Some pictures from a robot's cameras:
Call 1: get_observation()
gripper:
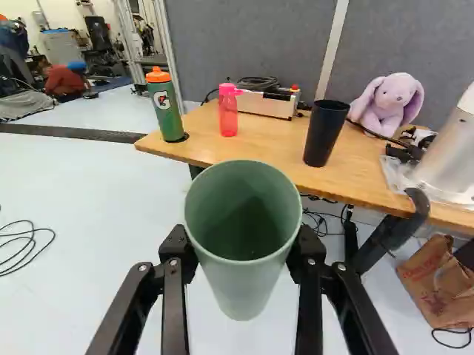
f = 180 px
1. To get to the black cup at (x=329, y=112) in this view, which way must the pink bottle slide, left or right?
Right
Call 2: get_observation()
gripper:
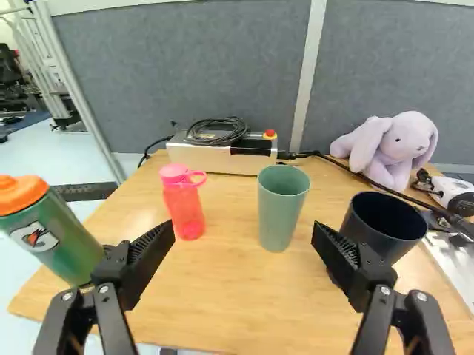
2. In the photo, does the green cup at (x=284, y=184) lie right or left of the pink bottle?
Right
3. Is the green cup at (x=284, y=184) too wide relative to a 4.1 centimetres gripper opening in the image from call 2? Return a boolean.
True
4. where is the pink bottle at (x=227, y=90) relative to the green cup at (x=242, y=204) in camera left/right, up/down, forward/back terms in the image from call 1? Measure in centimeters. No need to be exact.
Left by 5 centimetres, then up by 31 centimetres, then forward by 37 centimetres
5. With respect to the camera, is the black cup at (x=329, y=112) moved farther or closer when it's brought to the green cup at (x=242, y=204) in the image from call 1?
Closer
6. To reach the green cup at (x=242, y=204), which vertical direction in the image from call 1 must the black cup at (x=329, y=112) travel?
Down
